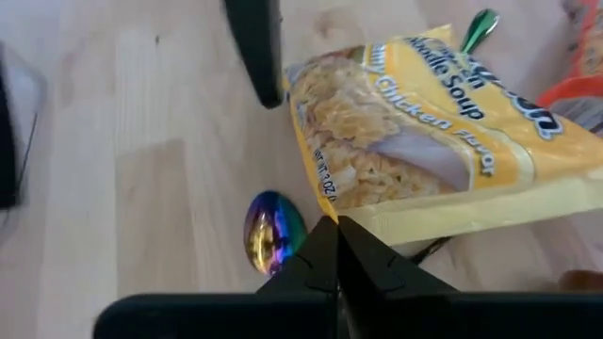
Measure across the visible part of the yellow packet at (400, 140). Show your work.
Physical span ≈ 9.7 cm
Endpoints: (304, 160), (548, 111)
Apparent span = √((548 - 304)² + (160 - 111)²) = 249 px
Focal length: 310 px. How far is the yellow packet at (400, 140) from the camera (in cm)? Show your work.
Distance from the camera = focal length · physical span / apparent span = 310 · 9.7 / 249 = 12.1 cm
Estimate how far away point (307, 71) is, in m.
0.159
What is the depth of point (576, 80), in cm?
13.5
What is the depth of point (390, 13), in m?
0.227
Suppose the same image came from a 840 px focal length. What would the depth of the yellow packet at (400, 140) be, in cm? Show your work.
Distance from the camera = focal length · physical span / apparent span = 840 · 9.7 / 249 = 32.7 cm
